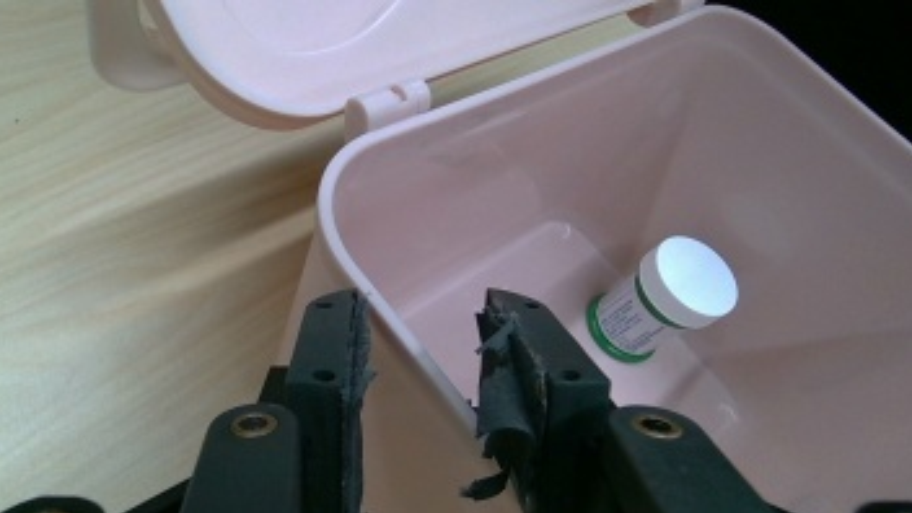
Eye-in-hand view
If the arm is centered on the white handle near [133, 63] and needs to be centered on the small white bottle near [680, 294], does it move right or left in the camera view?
Right.
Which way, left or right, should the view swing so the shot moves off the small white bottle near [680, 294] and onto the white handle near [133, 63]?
Left.
